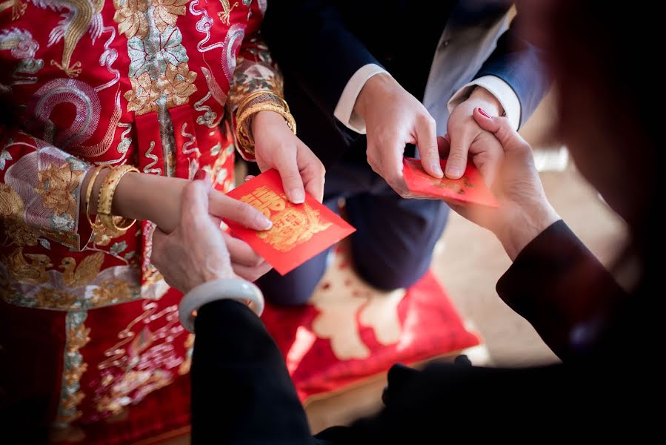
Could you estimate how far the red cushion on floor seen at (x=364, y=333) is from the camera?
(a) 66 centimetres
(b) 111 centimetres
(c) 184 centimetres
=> b
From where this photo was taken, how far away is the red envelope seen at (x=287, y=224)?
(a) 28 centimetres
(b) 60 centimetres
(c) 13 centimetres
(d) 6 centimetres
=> b
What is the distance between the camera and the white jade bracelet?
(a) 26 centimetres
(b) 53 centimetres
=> b
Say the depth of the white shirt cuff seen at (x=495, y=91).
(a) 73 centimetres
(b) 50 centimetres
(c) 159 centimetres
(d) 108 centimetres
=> a
